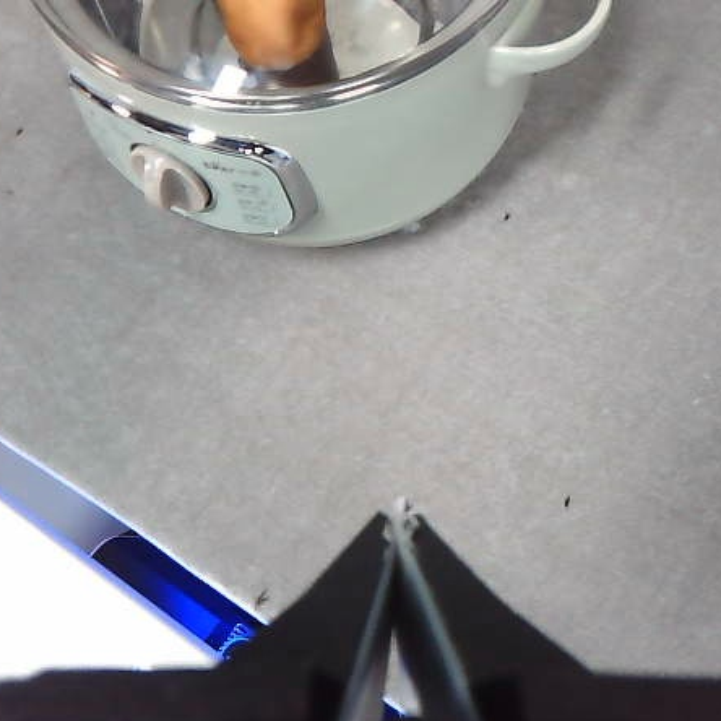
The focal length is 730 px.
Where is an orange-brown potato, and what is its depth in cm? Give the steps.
Location: (273, 33)
Endpoints: (229, 34), (325, 34)
Apparent size = 325 − 229 = 96 px
Actual size ≈ 4.9 cm
Depth = focal length × actual size / apparent size = 730 × 4.9 / 96 = 37.3 cm
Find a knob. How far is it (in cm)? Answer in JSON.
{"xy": [169, 182], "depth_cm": 33.5}
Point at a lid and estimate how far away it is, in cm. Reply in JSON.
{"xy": [169, 47], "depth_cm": 41.4}
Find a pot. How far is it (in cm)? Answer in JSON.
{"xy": [335, 150], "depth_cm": 32.4}
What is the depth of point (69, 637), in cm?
36.9
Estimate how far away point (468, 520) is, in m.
0.38
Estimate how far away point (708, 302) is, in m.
0.41
